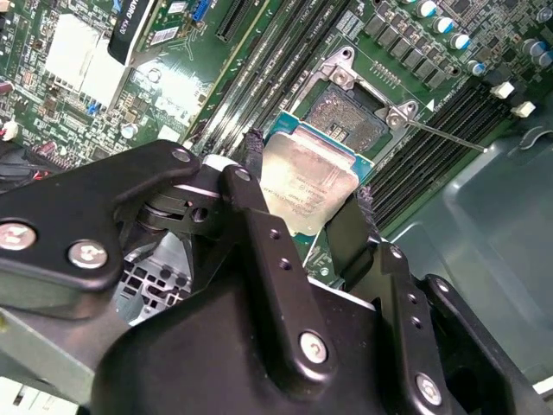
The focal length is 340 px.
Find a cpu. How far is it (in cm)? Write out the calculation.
Location: (304, 183)
Edge pixels: (262, 152), (342, 205)
Size in the image = √((342 − 262)² + (205 − 152)²) = 96 px
True size ≈ 4.2 cm
Distance = focal length × true size / size in the image = 340 × 4.2 / 96 = 14.9 cm
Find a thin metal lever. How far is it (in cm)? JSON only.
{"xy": [445, 135], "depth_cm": 23.3}
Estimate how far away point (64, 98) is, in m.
0.235
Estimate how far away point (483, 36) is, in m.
0.201
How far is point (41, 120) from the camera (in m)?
0.245
